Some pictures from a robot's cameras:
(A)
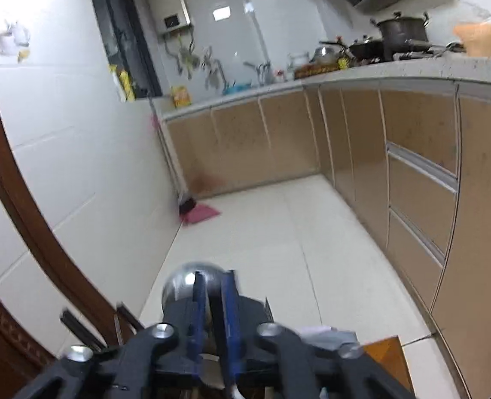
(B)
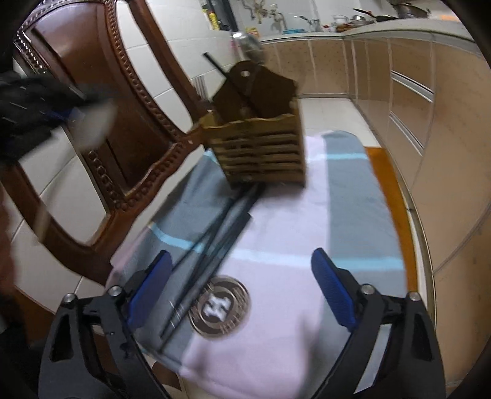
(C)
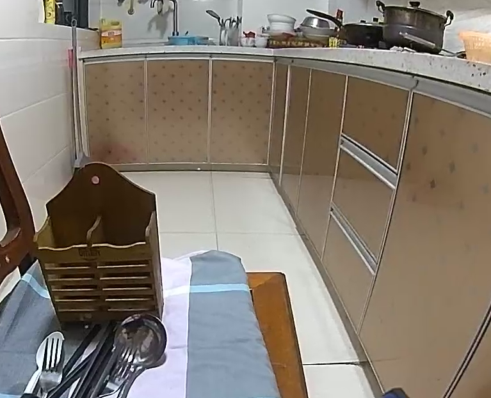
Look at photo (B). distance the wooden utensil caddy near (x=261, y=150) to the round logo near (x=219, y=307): 0.21 meters
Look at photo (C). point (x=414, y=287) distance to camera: 0.75 meters
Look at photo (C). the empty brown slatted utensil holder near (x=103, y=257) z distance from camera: 0.42 meters
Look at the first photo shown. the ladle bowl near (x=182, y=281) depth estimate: 0.20 meters
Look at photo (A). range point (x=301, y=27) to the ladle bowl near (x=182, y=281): 2.28 meters
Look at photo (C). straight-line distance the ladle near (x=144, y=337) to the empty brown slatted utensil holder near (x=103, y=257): 0.10 meters
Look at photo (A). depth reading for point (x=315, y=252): 1.24 meters
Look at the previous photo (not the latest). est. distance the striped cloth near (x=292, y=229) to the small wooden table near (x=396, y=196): 0.18 meters
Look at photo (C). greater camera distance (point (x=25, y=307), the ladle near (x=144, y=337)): Point (x=25, y=307)
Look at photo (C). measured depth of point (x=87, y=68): 2.16 meters
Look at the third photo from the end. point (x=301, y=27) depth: 1.83 meters
